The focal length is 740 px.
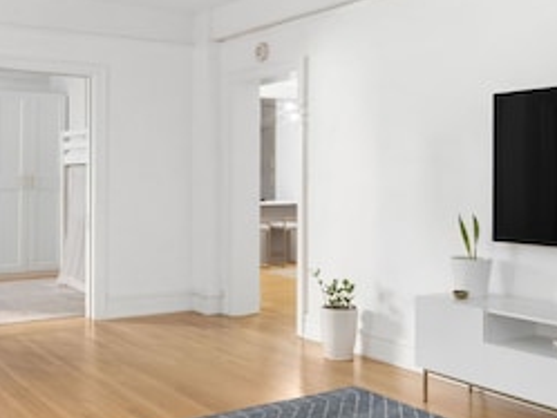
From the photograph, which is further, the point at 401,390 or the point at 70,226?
the point at 70,226

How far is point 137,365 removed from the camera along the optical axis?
4.74 m

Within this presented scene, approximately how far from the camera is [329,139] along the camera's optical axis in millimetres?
5402

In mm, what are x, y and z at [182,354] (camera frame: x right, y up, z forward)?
(-673, -1002, 5073)

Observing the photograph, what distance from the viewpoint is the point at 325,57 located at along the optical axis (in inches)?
213

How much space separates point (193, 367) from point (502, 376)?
192 cm

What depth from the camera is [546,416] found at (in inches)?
154

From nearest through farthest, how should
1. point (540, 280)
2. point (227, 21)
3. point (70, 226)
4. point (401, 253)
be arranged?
point (540, 280) → point (401, 253) → point (227, 21) → point (70, 226)

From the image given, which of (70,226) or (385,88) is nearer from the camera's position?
(385,88)

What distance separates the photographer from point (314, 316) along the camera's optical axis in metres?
5.60

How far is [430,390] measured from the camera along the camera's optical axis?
4343 millimetres

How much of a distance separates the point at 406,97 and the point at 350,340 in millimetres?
1661

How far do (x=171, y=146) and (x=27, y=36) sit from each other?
1.56 m

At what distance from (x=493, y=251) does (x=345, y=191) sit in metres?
1.28

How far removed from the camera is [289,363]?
4927 mm

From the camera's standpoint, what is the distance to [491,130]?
170 inches

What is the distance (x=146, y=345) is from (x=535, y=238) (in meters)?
2.78

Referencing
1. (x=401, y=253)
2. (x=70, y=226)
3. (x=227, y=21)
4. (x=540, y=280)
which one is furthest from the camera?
(x=70, y=226)

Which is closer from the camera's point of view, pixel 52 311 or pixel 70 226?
pixel 52 311

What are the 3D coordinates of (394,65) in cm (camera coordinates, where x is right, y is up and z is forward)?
(74, 93, 488)

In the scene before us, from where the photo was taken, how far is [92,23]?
604 centimetres

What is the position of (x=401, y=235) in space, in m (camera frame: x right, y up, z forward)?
(0.78, -0.17, 4.86)

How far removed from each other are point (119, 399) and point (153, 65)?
337cm
